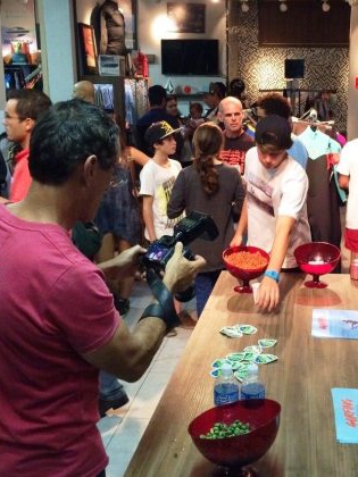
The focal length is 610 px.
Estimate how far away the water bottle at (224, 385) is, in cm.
170.3
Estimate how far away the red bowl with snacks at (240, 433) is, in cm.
140.3
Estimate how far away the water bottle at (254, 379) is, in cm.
167.6
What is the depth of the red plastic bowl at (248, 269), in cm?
269.7
